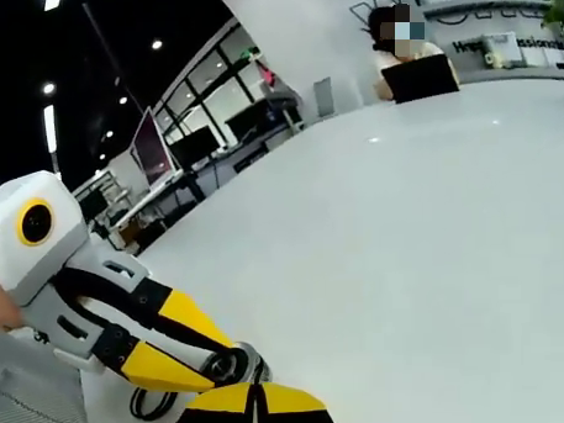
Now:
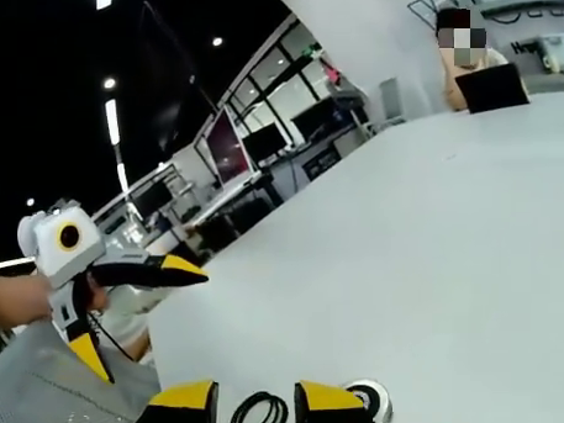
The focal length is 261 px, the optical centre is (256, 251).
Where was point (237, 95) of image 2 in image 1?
[174, 99]
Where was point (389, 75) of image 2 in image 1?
[324, 75]
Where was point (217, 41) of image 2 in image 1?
[157, 44]
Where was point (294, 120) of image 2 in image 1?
[228, 122]
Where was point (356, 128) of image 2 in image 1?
[288, 128]
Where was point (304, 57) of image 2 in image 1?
[242, 60]
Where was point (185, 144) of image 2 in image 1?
[122, 151]
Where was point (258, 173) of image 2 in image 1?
[180, 171]
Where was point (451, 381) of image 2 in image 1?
[352, 348]
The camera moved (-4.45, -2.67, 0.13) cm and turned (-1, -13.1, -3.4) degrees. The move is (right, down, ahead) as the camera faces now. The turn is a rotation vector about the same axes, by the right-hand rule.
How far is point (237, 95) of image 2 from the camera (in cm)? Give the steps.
Match in image 1: (174, 99)
Lens distortion: too large to triangulate
Estimated depth ~ 369.2 cm
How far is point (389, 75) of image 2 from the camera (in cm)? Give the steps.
Match in image 1: (324, 75)
Lens distortion: too large to triangulate
Estimated depth ~ 159.2 cm
